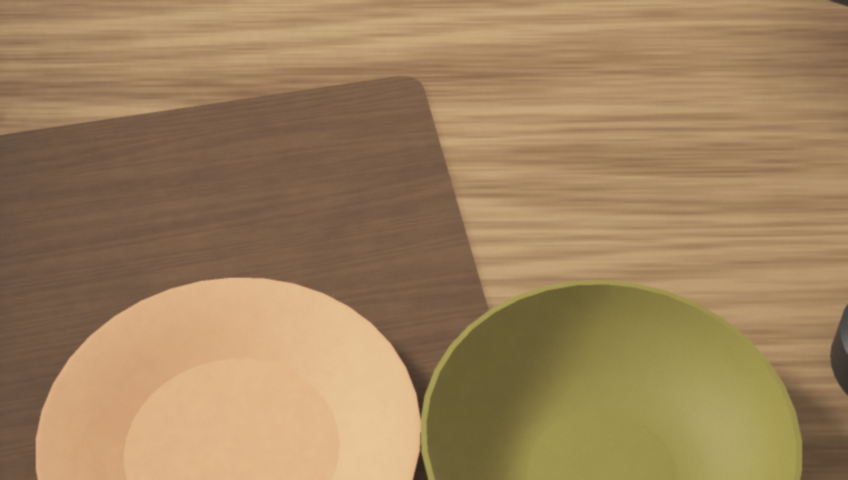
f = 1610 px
### Check which of point (392,450) and point (767,1) is farther from the camera. Tell me briefly.
I'd go with point (767,1).

### Point (113,366) closer than 400 mm to the lens?
No.

### Compare the depth of point (391,26) and point (610,295); which is closer to the camera? Tell me briefly.
Going with point (610,295).

### Depth estimate for point (334,363), please. Give it in mm. Tell me briefly.
That's 888 mm.

### distance point (334,363) and point (113,366)
Give it in mm. Tell me briefly.
roughly 121 mm

